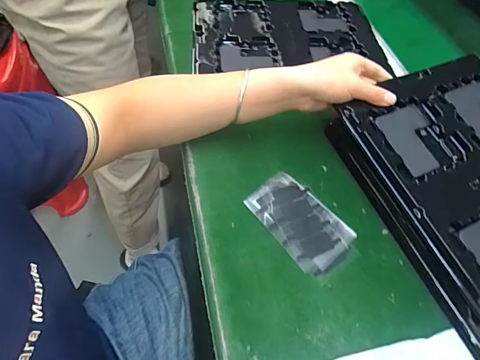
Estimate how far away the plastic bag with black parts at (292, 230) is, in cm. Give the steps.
Opposite edges: (261, 185), (340, 262)
Actual span ~ 11.6 cm
Span in the image = sqrt((340 - 261)**2 + (262 - 185)**2) = 110 px
Focal length ~ 370 px
Distance from the camera = focal length * actual span / span in the image = 370 * 11.6 / 110 = 39.0 cm
